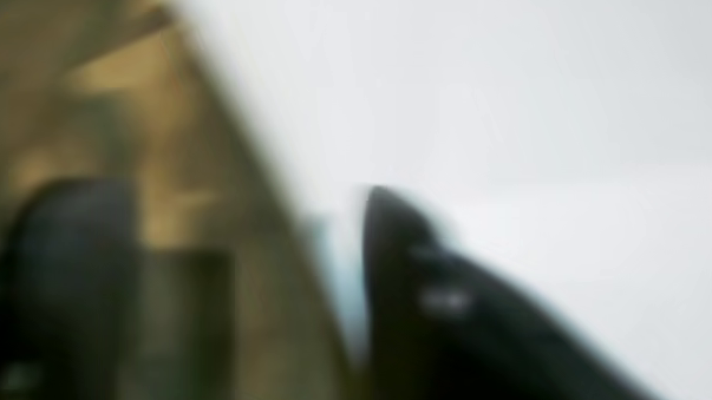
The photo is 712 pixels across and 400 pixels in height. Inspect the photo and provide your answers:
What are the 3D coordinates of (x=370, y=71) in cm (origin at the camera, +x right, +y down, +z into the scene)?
(0.2, -2.9, 15.6)

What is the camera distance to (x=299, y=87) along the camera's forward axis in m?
0.149

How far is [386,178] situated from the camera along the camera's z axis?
15.6cm

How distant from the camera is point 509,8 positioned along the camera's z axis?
0.169 metres

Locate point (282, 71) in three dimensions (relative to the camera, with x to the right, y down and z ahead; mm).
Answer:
(-17, -28, 148)

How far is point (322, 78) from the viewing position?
151 mm

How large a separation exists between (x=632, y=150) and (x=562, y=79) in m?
0.026

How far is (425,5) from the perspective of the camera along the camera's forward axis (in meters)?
0.161

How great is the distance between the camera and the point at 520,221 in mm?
168

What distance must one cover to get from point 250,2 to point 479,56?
2.20 inches

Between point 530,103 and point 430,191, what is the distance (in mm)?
33

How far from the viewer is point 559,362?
7.4cm

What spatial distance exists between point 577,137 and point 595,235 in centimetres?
2.5

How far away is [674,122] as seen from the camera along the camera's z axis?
185 millimetres

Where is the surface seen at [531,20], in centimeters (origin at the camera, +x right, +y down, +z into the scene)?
(4.0, -4.2, 17.1)

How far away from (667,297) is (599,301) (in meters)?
0.021

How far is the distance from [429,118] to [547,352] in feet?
0.304

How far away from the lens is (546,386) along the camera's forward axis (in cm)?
7.1
